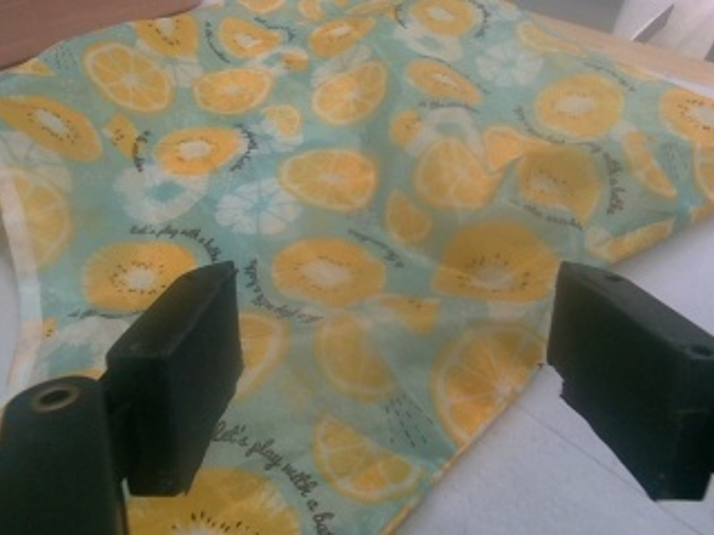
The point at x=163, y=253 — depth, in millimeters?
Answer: Approximately 215 mm
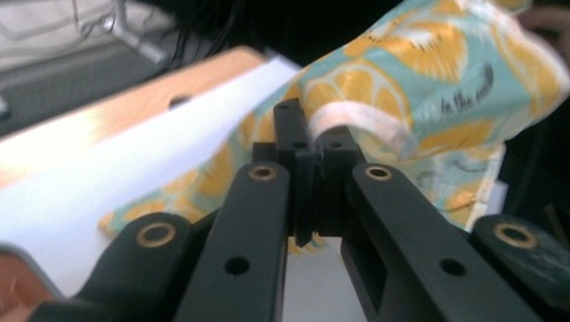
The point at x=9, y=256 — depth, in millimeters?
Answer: Approximately 232 mm
